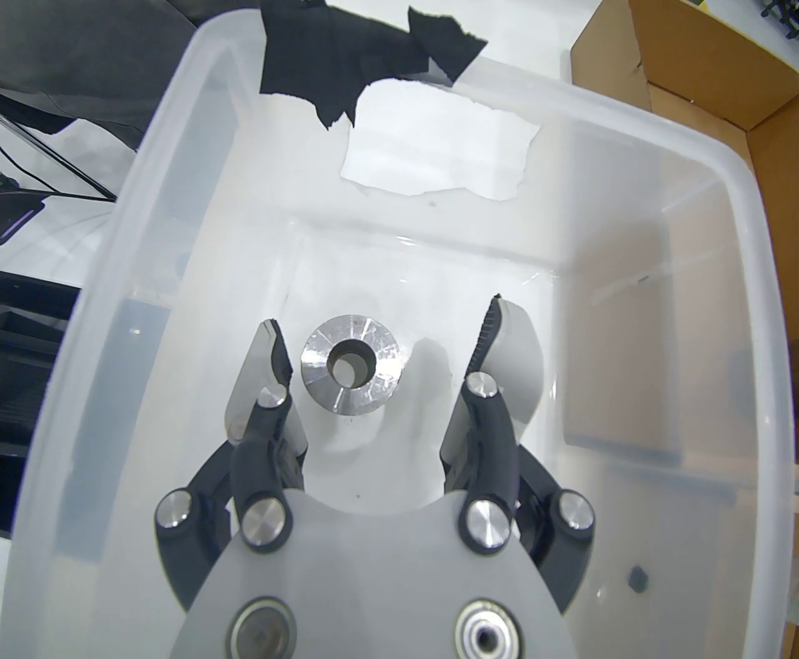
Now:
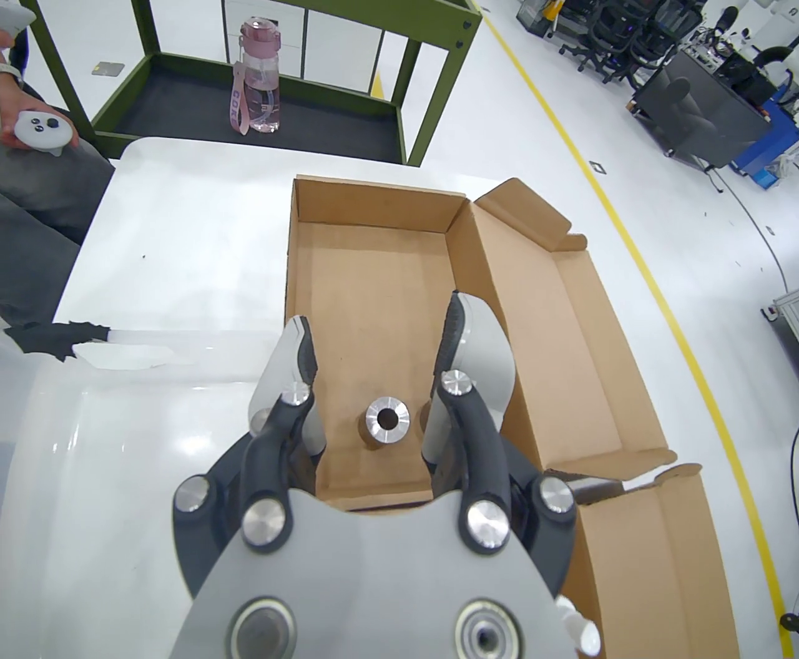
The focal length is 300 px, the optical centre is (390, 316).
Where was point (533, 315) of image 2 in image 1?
out of view
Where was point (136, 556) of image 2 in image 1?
[358, 481]
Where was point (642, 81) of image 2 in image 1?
out of view
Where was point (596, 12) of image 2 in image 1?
out of view
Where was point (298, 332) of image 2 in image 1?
moved
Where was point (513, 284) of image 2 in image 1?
out of view
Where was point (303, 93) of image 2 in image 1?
out of view
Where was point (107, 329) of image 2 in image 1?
[476, 49]
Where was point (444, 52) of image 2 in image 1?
out of view
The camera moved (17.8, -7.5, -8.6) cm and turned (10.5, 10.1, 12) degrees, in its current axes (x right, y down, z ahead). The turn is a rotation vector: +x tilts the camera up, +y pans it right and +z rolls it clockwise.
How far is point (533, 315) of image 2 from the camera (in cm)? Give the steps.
In image 1: out of view, so can't triangulate
Depth by eye ≈ 33.9 cm
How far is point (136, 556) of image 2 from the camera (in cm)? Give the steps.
In image 1: (358, 481)
Lens distortion: too large to triangulate
Depth by eye ≈ 21.4 cm
